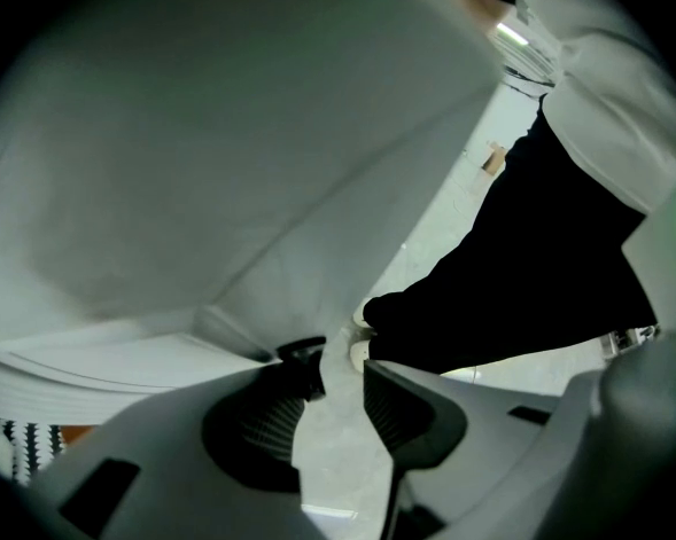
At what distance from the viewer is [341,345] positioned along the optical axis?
628 millimetres

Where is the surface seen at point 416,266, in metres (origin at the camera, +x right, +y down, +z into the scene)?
(0.431, -0.021, 0.910)

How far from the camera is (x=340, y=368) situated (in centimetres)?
57.7

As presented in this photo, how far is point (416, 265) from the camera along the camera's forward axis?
0.915 meters

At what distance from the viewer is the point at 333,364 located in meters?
0.582

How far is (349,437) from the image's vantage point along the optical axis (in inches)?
17.48

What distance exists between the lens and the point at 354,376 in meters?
0.569

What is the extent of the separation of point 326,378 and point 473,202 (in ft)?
6.948

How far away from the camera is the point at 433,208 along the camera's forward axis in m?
1.251

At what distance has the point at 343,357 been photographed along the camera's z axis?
0.605 m

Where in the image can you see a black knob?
(301, 352)

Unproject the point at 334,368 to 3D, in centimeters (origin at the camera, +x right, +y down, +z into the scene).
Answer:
(-1.3, 35.8, 57.3)

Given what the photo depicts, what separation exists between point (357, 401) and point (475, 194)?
2411 mm
